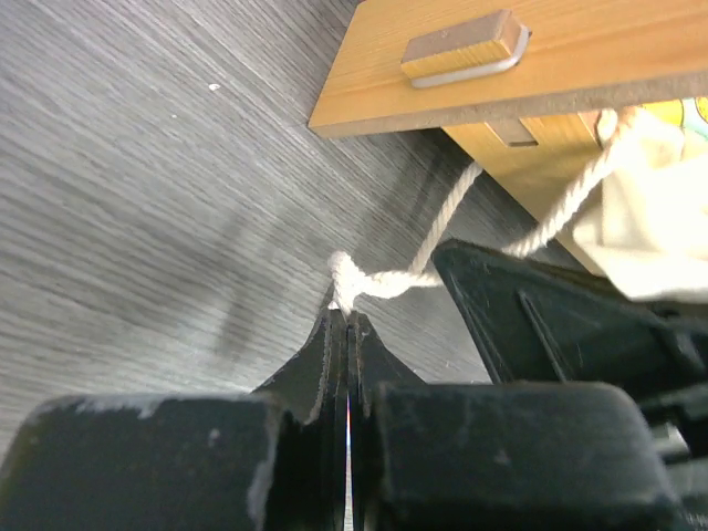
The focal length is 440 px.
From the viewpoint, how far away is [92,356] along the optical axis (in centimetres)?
14.3

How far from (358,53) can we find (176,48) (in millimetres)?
69

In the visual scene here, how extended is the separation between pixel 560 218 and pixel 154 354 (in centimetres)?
15.0

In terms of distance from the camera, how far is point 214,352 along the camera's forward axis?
171 mm

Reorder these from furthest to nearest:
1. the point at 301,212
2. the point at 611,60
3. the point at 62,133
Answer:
the point at 301,212, the point at 62,133, the point at 611,60

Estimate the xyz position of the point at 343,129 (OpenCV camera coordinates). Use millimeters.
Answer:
(-5, -54, 171)

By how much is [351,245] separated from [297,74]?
77mm

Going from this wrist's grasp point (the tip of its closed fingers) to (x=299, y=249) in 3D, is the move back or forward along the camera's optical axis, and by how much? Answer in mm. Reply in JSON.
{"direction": "forward", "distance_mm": 39}

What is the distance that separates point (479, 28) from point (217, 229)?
0.110 metres

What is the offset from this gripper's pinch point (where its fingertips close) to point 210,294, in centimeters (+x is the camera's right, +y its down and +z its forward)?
(-5.2, -0.8, 1.7)

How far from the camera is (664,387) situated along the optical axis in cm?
14.0

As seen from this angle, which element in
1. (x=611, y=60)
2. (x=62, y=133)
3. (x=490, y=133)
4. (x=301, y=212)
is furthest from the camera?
(x=301, y=212)

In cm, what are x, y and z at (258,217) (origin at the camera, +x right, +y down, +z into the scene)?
(-3.9, -2.0, 17.4)

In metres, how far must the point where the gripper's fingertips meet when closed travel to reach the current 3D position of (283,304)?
0.047

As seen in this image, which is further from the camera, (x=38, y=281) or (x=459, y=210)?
(x=459, y=210)

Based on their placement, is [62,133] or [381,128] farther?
[381,128]

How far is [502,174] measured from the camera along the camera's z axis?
6.88 inches

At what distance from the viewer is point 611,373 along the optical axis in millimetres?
150

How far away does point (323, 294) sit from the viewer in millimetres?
200

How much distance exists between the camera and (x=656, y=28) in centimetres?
9.2

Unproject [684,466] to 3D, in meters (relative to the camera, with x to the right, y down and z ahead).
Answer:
(0.101, 0.061, 0.132)

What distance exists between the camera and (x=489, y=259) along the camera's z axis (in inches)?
6.46

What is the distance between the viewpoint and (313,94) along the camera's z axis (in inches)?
7.11

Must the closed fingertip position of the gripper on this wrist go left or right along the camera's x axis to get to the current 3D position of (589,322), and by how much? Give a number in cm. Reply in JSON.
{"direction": "right", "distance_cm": 8.5}

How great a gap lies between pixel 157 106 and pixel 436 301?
6.89 inches
